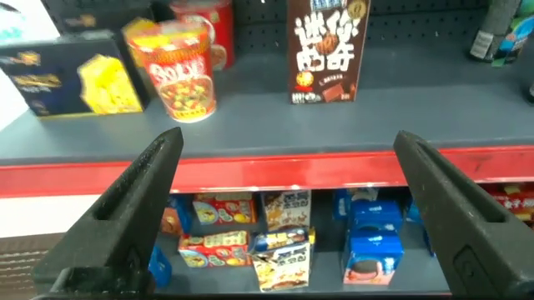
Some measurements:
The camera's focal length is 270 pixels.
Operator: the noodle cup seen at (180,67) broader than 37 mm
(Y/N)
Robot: Y.
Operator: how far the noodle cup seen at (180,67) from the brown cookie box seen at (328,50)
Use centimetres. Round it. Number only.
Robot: 17
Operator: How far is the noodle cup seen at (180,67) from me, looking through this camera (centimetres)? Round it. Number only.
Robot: 31
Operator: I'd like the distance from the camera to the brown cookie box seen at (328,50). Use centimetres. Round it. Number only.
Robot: 33
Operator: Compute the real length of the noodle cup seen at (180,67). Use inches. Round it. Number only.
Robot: 5
